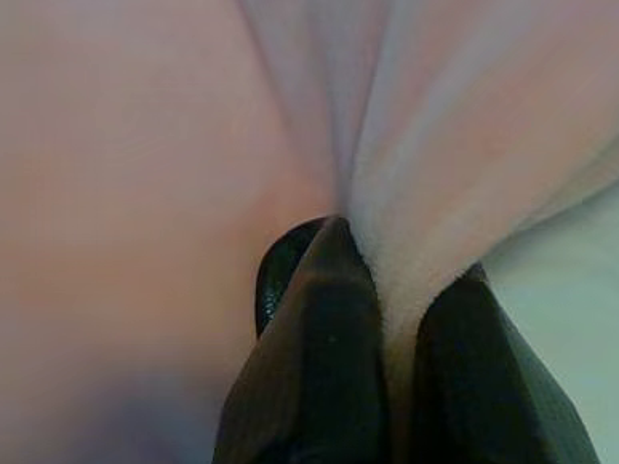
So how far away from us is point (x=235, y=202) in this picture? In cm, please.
10.5 cm.
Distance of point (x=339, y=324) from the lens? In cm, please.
I'd say 6.6 cm.
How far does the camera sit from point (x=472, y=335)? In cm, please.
Looks like 6.6 cm.
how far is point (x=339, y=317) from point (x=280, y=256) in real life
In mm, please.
Estimated: 23 mm.
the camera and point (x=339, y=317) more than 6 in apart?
nope
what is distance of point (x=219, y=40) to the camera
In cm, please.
Around 11.6 cm.
